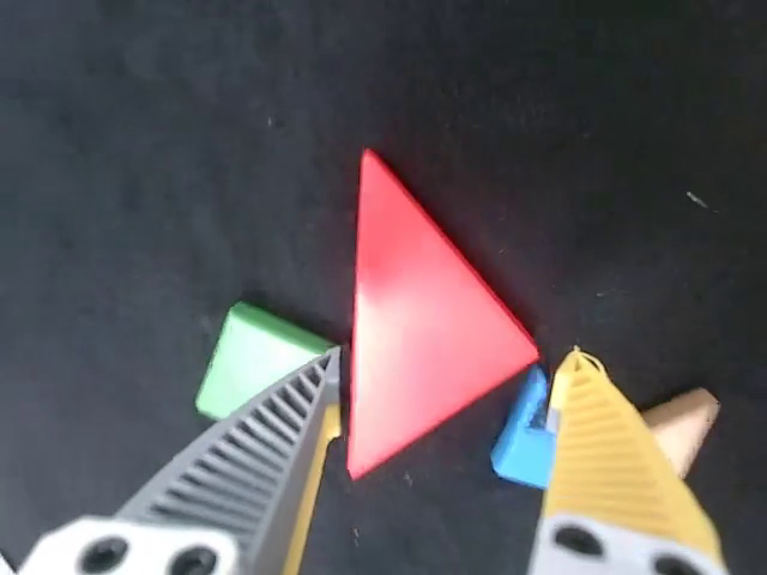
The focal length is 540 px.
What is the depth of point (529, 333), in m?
0.15
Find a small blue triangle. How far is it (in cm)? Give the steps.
Location: (523, 434)
Endpoints: (516, 482), (543, 371)
Size in the image = sqrt((543 - 516)^2 + (482 - 371)^2) = 114 px
Physical size ≈ 3.4 cm
Distance = focal length * physical size / size in the image = 540 * 3.4 / 114 = 16.1 cm
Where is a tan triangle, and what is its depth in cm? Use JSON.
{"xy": [682, 418], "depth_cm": 14.8}
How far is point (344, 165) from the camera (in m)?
0.14
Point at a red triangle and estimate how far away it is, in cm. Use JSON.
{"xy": [420, 306], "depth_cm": 14.2}
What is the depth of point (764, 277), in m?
0.14
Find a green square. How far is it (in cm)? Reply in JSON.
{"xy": [246, 359], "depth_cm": 15.1}
